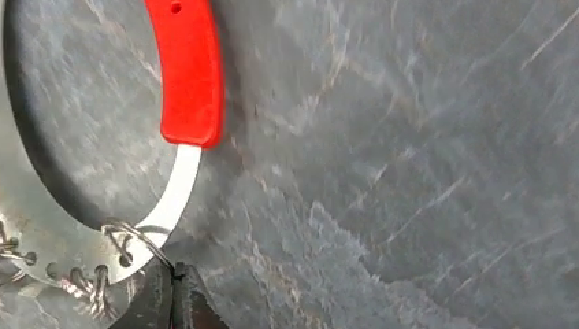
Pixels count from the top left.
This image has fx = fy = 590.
What's the spatial distance between the spot at pixel (10, 39) and the spot at pixel (411, 254) (centimetres)? Leave out the unit. Answer: 14.3
Give the pixel coordinates of the red sleeve. Answer: (177, 30)
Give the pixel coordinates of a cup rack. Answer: Cup rack not visible
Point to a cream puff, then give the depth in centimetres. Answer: Not visible
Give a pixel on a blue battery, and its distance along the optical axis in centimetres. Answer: Can't see any blue battery
dist the spot at pixel (63, 155) to the spot at pixel (65, 215) (centimetres)? Leave out the unit. Answer: 2.0
